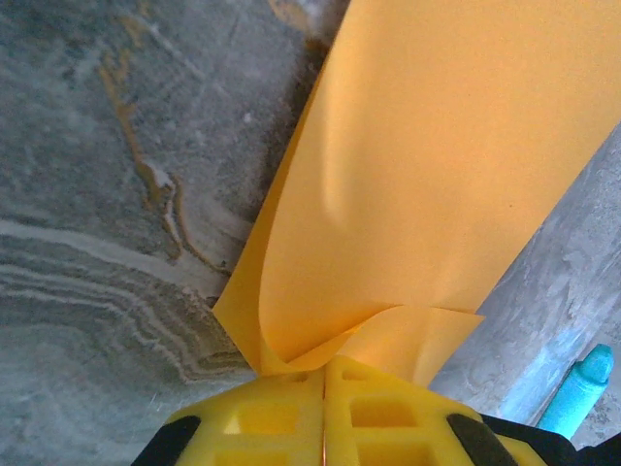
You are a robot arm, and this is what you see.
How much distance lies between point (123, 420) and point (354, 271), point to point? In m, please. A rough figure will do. 0.05
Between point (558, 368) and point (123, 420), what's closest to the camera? point (123, 420)
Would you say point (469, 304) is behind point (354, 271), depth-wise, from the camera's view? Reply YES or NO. YES
